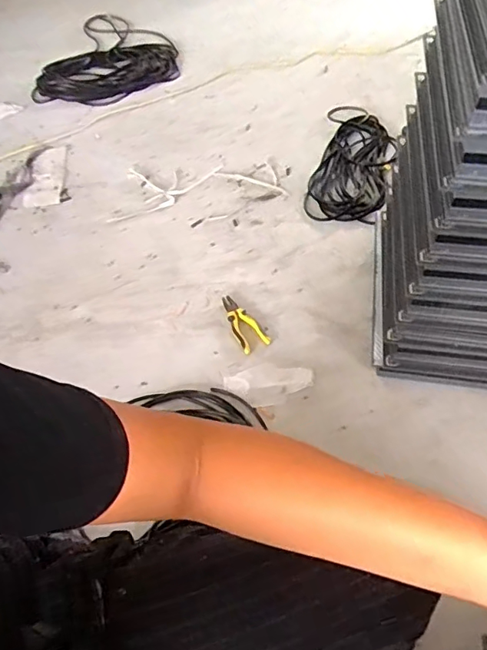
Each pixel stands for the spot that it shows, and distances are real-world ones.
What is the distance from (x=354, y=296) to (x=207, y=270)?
40.7 centimetres

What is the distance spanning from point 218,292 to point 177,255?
0.586ft

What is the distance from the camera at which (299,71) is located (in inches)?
80.00

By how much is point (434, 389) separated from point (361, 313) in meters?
0.284

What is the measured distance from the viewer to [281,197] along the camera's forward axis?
1.598 metres

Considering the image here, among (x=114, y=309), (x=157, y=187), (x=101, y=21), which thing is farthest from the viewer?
(x=101, y=21)

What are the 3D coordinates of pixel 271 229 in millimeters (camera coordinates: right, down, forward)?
(84, -285, 1521)

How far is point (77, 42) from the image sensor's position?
94.46 inches

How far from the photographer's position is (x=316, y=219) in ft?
5.087

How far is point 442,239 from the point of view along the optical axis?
860 millimetres

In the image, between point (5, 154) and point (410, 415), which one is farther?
point (5, 154)

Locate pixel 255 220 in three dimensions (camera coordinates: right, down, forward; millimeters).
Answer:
(36, -312, 1531)

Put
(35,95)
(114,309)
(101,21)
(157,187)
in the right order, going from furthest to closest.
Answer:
(101,21), (35,95), (157,187), (114,309)

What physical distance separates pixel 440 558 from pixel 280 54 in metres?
2.137

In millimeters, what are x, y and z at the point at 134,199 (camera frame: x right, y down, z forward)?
(-333, -383, 1555)

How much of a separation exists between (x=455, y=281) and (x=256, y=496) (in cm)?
72.4

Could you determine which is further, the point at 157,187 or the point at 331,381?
the point at 157,187

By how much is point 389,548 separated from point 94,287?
1.159 m

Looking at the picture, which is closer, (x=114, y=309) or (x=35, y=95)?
(x=114, y=309)

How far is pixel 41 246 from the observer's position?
1.458m

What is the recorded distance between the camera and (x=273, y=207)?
1575 millimetres

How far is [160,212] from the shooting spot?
1.546 metres

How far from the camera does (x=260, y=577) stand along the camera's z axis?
47.2 centimetres
